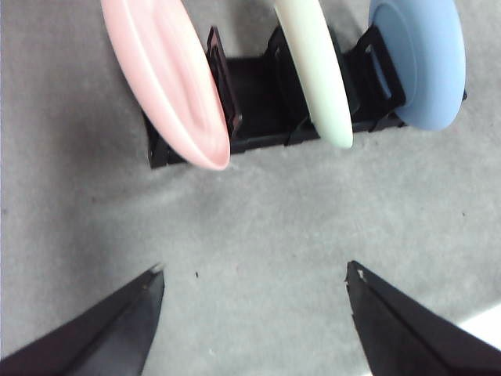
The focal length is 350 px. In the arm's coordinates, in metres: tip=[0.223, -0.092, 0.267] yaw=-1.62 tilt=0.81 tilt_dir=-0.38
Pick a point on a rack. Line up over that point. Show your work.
Rack: pixel (258, 110)
Where the gripper would land: (176, 314)
Offset right in the picture ≈ 0.075 m
Offset up in the picture ≈ 0.228 m
Picture right, in the arm's axes = (cos(yaw), sin(yaw)) = (cos(-1.62), sin(-1.62)) = (-0.049, -0.999)
Picture up, in the arm's axes = (-sin(yaw), cos(yaw)) = (0.999, -0.049)
Move = offset right × picture right + offset up × picture up = 0.075 × (-0.049, -0.999) + 0.228 × (0.999, -0.049) = (0.224, -0.086) m
Target = tip + move = (0.223, -0.092) + (0.224, -0.086) = (0.447, -0.178) m
Distance to move = √(0.224² + (-0.086)²) = 0.240 m
Lined up before the move (within 0.02 m)? 0.240 ≥ 0.02, so no
